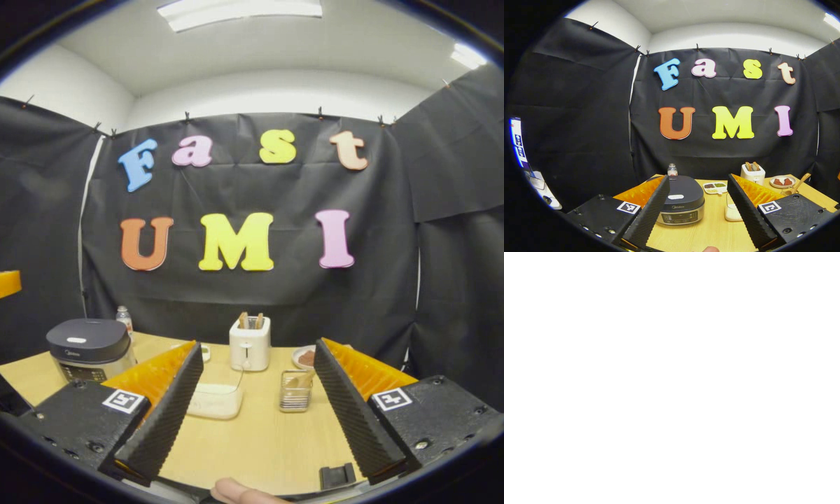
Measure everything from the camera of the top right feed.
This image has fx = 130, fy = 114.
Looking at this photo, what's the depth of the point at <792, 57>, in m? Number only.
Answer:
0.63
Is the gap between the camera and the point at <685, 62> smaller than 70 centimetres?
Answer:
No.
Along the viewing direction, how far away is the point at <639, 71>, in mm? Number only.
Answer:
1117
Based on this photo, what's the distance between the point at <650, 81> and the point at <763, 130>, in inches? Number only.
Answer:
42
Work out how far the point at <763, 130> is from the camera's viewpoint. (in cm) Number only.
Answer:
74
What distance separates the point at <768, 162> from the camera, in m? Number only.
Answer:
0.68
